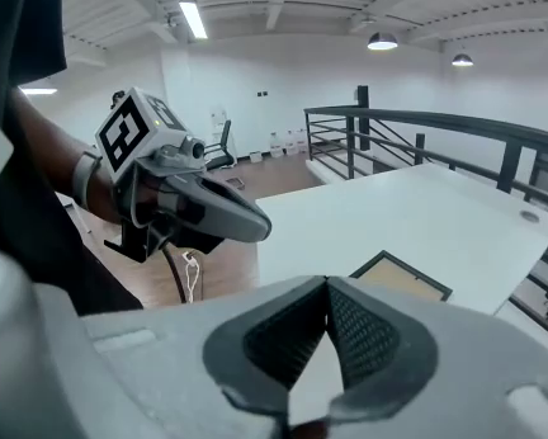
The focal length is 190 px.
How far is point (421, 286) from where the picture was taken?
261 millimetres

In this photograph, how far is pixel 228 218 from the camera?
173 millimetres

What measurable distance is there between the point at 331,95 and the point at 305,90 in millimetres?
604

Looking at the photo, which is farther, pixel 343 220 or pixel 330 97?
pixel 330 97

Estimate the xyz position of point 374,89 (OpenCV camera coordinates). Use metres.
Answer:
(2.180, -2.938, 3.261)

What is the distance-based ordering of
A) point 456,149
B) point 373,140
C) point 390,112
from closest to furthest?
point 390,112 → point 373,140 → point 456,149

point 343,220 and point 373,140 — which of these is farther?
point 373,140

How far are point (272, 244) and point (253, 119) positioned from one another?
12.380 ft

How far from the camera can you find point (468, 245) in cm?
27.8

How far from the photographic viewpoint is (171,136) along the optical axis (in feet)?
0.623

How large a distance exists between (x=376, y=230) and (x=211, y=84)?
13.455 ft

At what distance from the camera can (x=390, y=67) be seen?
2.979 metres

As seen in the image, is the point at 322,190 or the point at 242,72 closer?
the point at 322,190

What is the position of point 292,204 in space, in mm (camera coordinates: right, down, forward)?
(55, -44, 592)

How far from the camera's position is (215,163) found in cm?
268.3

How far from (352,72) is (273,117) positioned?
6.641 feet

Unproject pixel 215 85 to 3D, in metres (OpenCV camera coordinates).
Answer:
(-1.287, -2.496, 3.218)

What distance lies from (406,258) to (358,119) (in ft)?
10.901

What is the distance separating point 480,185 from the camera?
1.352 ft

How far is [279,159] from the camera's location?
12.433 ft

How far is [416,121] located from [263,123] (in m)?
3.381

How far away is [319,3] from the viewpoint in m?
1.993

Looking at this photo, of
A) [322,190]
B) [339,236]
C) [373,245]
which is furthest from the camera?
[322,190]
